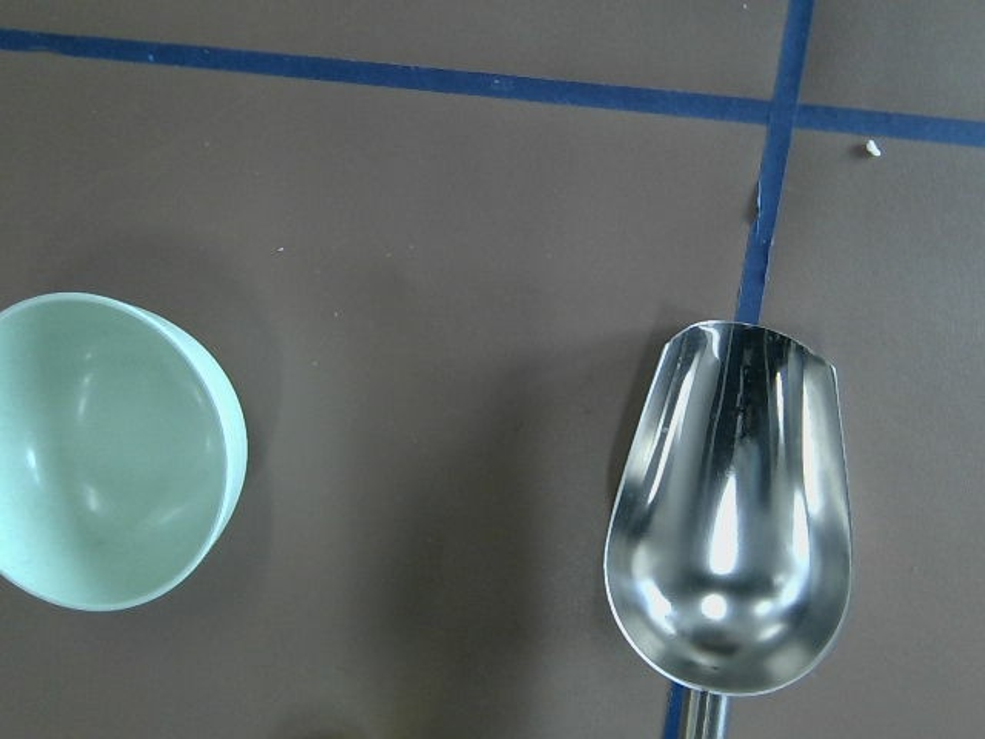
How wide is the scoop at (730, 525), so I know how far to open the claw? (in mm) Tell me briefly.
The scoop at (730, 525) measures 98 mm across.
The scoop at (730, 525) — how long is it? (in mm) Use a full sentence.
The actual length of the scoop at (730, 525) is close to 153 mm.
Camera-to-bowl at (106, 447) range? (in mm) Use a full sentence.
The distance from the camera to the bowl at (106, 447) comes out to 348 mm.
